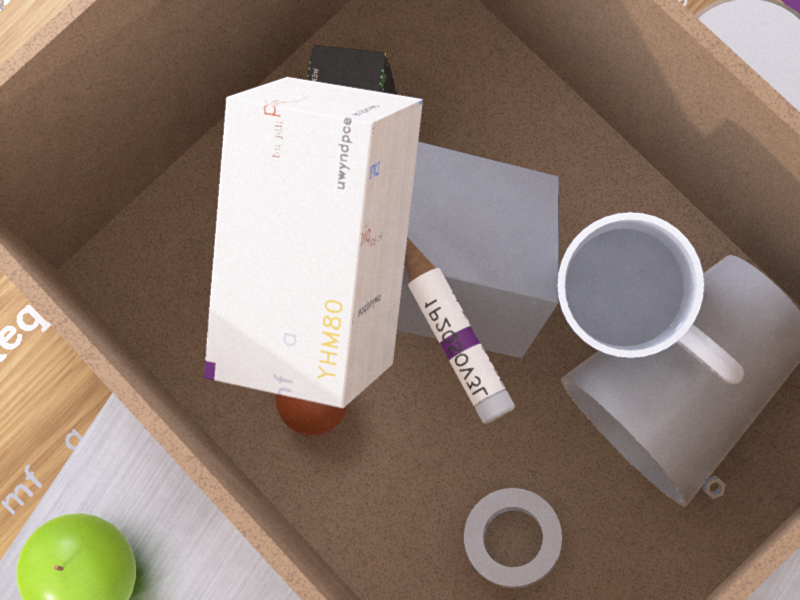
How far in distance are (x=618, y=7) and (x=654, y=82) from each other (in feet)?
0.19

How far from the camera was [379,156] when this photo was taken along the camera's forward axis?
75.5 centimetres

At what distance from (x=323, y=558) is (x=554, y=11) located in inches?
12.56

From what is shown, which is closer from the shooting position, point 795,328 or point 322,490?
point 795,328

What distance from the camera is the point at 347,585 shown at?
3.100 ft

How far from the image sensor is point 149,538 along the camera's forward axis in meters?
0.97

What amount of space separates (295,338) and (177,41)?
20.5cm

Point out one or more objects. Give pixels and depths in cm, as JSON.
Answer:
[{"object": "cup", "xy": [687, 391], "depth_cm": 86.7}, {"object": "mug", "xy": [638, 291], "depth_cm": 87.7}]

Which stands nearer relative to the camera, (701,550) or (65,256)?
(701,550)

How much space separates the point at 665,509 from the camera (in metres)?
0.94

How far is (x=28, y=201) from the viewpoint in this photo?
907 mm

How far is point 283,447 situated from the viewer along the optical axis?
3.173 ft

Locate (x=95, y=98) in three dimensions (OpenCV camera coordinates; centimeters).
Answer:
(-15.3, -10.1, 87.5)

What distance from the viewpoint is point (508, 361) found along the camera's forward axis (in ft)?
3.17

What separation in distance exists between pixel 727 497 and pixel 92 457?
0.35 metres

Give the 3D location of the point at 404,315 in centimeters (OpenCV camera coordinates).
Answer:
(0.2, 0.8, 87.1)

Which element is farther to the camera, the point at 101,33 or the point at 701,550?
the point at 701,550

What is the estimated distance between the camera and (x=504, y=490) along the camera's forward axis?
0.93m
